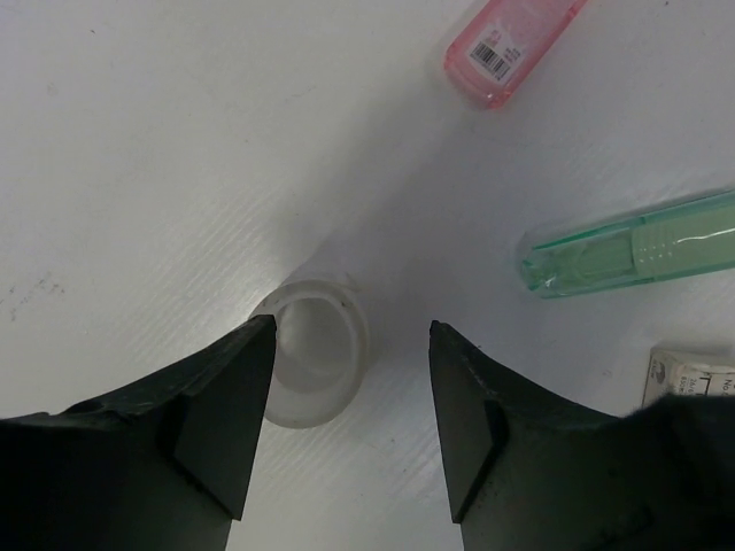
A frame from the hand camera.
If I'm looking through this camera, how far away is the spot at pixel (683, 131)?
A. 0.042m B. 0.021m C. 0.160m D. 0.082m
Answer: C
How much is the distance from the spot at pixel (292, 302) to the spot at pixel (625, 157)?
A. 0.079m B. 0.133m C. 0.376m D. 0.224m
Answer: B
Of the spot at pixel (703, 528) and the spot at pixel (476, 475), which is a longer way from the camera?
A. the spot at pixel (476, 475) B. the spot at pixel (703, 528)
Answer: A
